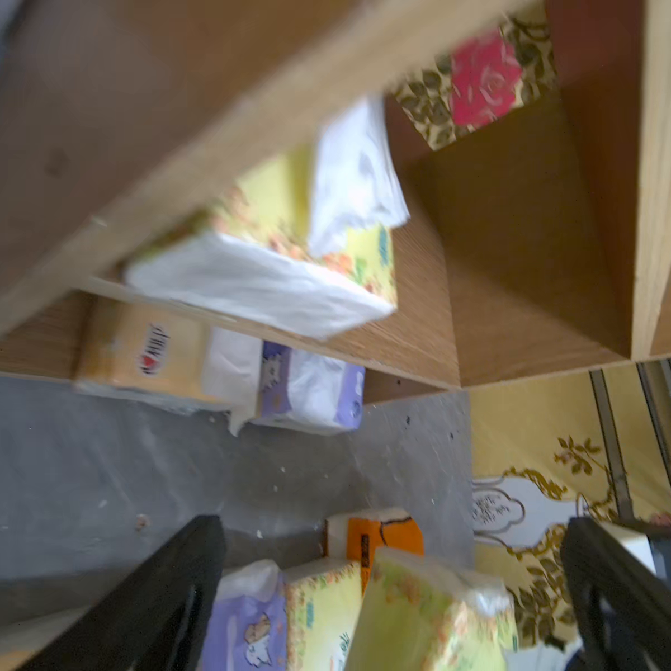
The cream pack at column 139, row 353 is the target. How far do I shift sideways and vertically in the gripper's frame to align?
14.3 centimetres to the left, 2.3 centimetres down.
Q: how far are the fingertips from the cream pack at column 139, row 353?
19.1 centimetres.
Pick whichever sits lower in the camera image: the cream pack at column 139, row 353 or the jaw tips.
The jaw tips.
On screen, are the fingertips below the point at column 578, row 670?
No.
